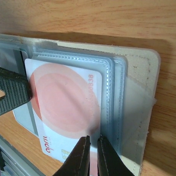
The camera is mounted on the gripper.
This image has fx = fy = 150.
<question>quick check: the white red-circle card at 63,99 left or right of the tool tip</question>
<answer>left</answer>
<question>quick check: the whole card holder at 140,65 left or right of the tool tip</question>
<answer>right</answer>
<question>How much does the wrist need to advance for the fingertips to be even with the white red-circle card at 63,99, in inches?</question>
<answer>0.5</answer>
